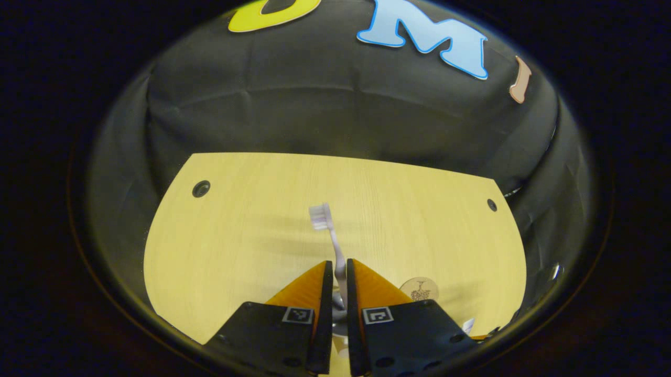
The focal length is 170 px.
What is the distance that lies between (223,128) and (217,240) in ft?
1.27

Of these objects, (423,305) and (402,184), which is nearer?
(423,305)

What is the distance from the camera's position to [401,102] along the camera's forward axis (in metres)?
0.36

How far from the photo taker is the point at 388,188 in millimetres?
406

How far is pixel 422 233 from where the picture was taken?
0.33 metres

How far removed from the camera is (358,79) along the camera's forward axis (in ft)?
1.03

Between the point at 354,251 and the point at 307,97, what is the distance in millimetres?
410

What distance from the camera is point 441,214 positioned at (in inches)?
14.44

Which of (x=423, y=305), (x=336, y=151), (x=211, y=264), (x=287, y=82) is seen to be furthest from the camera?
(x=336, y=151)

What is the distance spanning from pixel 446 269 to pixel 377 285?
0.30 m

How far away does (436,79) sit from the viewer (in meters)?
0.28

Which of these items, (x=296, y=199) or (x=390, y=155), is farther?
(x=390, y=155)

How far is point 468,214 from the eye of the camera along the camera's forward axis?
0.38m

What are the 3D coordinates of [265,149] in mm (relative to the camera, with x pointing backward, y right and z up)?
(-483, -224, 151)

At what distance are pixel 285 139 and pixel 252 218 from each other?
27.8cm

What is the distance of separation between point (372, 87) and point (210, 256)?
1.822ft

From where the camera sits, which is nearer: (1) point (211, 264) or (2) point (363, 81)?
(1) point (211, 264)

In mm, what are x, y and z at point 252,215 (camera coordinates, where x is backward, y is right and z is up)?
(-312, -171, -56)

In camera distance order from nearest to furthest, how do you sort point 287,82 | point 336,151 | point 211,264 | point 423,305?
point 423,305 → point 211,264 → point 287,82 → point 336,151

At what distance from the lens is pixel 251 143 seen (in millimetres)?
459

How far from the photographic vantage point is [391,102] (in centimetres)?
36.2

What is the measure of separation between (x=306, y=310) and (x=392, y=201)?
0.35 metres

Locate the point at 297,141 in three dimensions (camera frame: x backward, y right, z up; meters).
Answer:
(-0.460, -0.112, 0.167)
